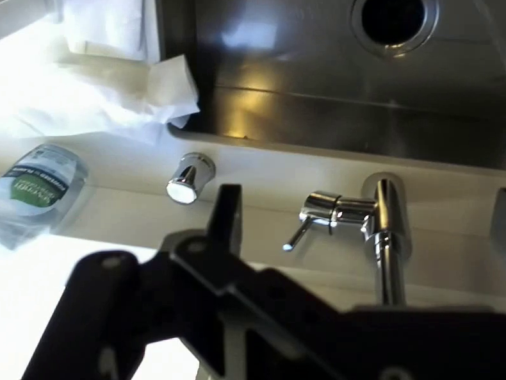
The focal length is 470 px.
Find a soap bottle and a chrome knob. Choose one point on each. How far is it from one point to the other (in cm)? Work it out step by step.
Soap bottle: at (32, 187), depth ≈ 56.4 cm
Chrome knob: at (195, 173), depth ≈ 59.4 cm
Gap in the image plane ≈ 19.0 cm
Depth gap = 59.4 - 56.4 = 3.0 cm
Distance = sqrt(gap in the image plane^2 + depth gap^2) = sqrt(19.0^2 + 3.0^2) = 19.2 cm
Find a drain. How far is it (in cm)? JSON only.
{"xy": [392, 15], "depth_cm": 66.1}
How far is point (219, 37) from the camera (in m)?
0.703
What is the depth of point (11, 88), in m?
0.540
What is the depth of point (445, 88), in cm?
70.5
